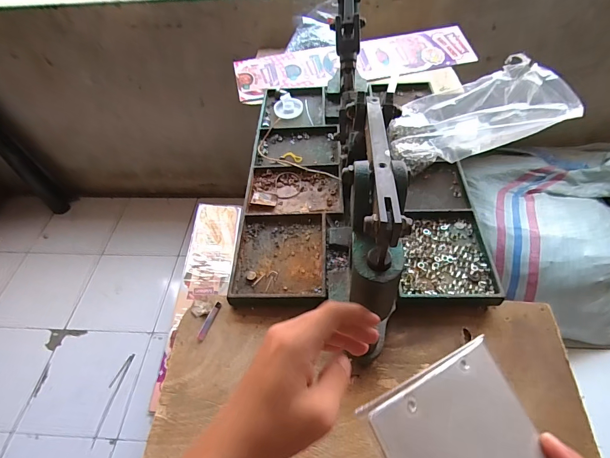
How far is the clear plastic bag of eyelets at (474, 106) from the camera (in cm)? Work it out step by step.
Edges: (391, 156), (572, 89)
Actual size ≈ 30.2 cm
Apparent size = √((572 - 391)² + (156 - 89)²) = 193 px
Focal length ≈ 360 px
Distance from the camera = focal length × actual size / apparent size = 360 × 30.2 / 193 = 56.3 cm
